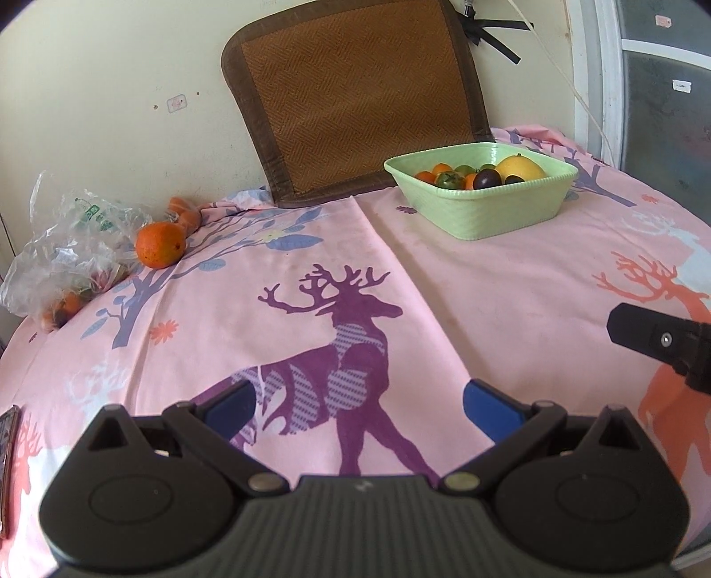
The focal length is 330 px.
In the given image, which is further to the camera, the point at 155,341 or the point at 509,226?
the point at 509,226

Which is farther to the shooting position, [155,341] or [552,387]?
[155,341]

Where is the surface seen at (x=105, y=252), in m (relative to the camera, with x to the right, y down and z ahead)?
(-0.390, -0.081, 0.384)

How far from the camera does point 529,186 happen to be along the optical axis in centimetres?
24.5

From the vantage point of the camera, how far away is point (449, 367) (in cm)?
18.5

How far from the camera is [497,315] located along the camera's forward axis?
0.689ft

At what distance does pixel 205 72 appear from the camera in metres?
0.380

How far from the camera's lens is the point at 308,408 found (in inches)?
7.17

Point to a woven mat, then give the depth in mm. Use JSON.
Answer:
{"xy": [355, 98], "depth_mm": 445}

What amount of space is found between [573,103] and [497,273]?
593mm

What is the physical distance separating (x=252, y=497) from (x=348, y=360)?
5.91 inches

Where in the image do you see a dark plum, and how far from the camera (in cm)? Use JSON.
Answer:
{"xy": [487, 178], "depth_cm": 27.0}

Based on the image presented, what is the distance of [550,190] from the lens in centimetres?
26.1

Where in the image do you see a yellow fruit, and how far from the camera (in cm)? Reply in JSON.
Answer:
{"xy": [520, 166], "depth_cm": 27.5}

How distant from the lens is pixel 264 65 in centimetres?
38.8

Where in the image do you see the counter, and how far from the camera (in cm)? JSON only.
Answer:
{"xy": [510, 311], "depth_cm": 21.0}

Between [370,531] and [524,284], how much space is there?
0.225 meters

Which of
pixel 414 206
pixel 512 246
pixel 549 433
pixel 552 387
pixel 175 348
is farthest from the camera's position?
pixel 414 206

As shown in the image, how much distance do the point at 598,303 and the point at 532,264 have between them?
0.215 feet

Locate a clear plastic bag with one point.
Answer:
(66, 262)

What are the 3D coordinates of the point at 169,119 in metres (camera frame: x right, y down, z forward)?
(-0.318, -0.305, 0.410)

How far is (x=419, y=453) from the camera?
0.151 metres
